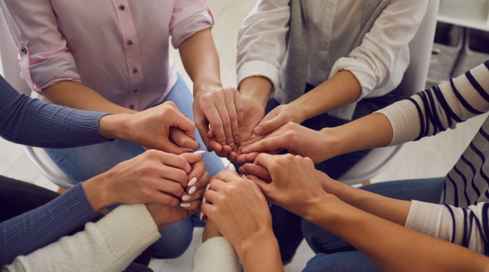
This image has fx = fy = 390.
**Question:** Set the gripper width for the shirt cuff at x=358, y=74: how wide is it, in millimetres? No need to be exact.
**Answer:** It measures about 91 millimeters.

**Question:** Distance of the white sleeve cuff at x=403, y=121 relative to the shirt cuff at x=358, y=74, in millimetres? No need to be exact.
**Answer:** About 125 millimeters, straight-line.

